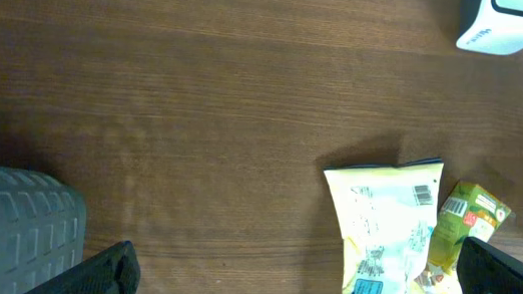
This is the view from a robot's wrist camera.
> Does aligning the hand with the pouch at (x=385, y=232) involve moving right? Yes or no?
Yes
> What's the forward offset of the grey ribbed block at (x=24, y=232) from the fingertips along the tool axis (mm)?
Approx. 125 mm
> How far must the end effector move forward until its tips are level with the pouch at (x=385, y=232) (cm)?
Approx. 20.7 cm
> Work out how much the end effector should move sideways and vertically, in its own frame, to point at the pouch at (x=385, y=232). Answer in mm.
Right: 93 mm / down: 173 mm
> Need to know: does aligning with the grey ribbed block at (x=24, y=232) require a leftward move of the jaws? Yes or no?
Yes
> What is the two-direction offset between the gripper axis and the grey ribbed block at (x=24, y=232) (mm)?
Left: 218 mm / down: 103 mm
